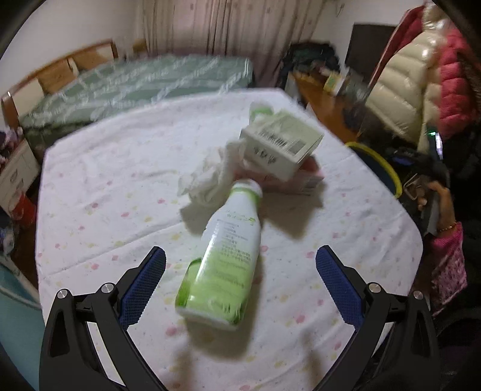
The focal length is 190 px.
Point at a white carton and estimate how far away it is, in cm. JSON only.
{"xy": [279, 147], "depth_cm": 18.6}
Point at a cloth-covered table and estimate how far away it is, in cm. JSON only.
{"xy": [119, 168], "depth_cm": 23.9}
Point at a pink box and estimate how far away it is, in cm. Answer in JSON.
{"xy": [309, 178], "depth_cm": 22.5}
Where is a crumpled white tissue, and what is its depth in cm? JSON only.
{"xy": [213, 178], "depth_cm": 18.9}
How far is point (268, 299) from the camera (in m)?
0.158
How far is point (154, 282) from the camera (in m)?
0.088
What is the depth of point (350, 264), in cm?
18.9
